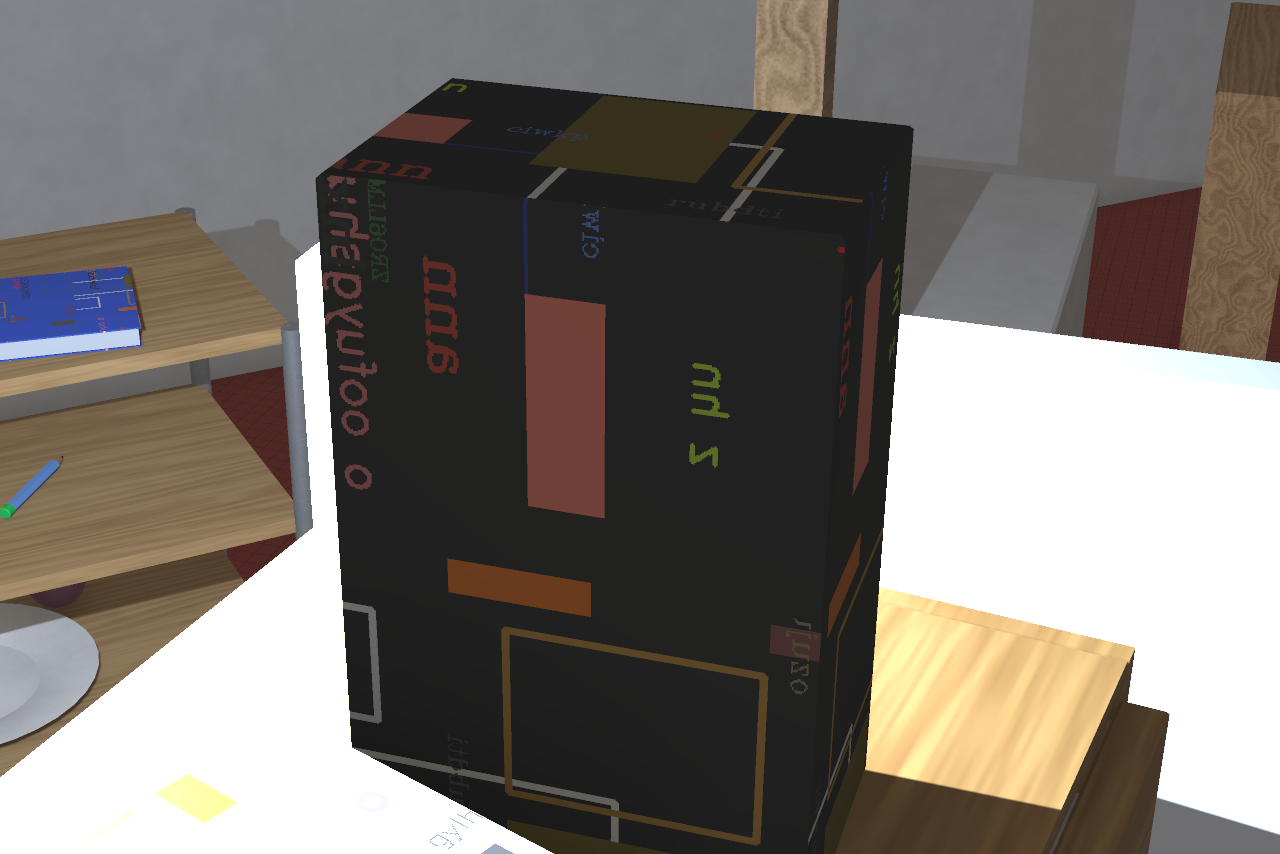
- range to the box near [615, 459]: 13.9 inches
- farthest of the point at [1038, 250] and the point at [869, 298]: the point at [1038, 250]
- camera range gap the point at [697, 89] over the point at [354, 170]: 124.2 inches
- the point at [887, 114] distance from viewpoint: 146.5 inches
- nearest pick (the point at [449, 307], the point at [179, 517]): the point at [449, 307]
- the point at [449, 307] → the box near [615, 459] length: 1.6 inches
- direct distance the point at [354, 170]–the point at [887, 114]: 135.9 inches
